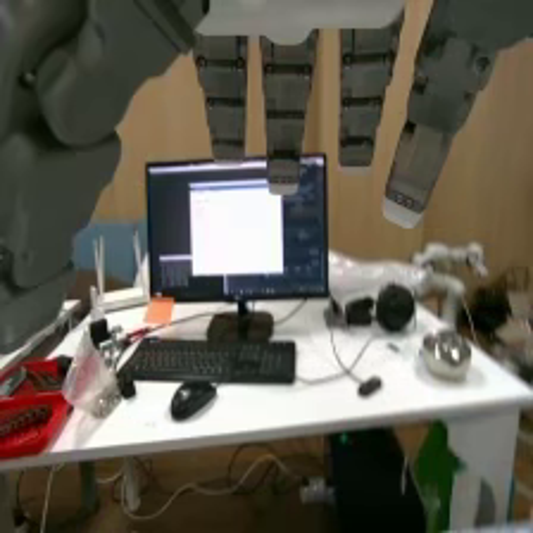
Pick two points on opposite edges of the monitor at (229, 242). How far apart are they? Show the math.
True span ≈ 53.3 cm
Edge pixels: (148, 246), (327, 239)
Apparent span = √((327 − 148)² + (246 − 239)²) = 179 px
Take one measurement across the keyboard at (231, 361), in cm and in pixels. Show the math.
True span ≈ 42.7 cm
Edge pixels: (132, 358), (294, 363)
Apparent span = √((294 − 132)² + (363 − 358)²) = 162 px
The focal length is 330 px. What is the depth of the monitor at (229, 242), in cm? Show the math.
Distance = focal length × true span ÷ apparent span = 330 × 53.3 ÷ 179 = 98.3 cm
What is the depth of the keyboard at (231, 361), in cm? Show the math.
Distance = focal length × true span ÷ apparent span = 330 × 42.7 ÷ 162 = 87.0 cm
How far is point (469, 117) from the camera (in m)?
2.684
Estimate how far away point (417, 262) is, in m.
2.447
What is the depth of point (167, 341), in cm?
93.4
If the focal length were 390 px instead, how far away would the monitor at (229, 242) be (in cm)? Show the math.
Distance = focal length × true span ÷ apparent span = 390 × 53.3 ÷ 179 = 116.1 cm
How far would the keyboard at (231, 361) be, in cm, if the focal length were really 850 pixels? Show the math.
Distance = focal length × true span ÷ apparent span = 850 × 42.7 ÷ 162 = 224.0 cm
